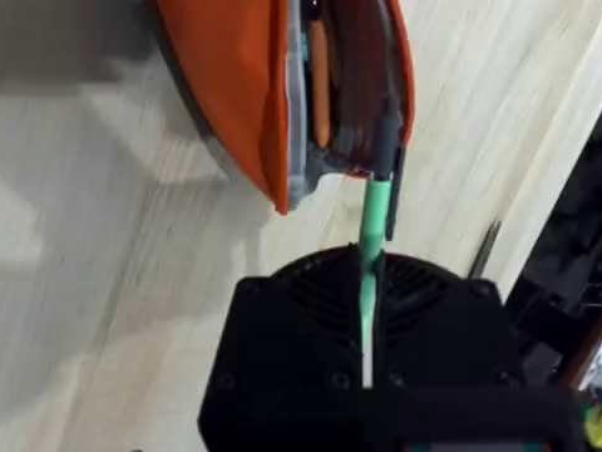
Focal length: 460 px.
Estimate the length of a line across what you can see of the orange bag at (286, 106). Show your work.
True span ≈ 10.9 cm
Edge pixels: (198, 106), (413, 106)
Apparent span = 413 − 198 = 215 px
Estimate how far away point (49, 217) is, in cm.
24.5
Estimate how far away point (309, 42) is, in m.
0.250
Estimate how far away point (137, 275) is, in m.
0.286
